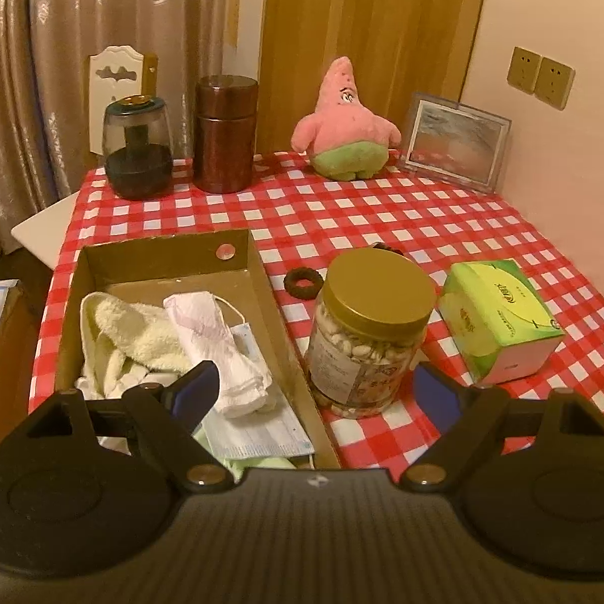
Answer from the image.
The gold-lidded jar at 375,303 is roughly 9.0 centimetres across.
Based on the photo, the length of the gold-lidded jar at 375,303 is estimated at 16.0 centimetres.
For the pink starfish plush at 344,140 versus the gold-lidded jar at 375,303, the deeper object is the pink starfish plush.
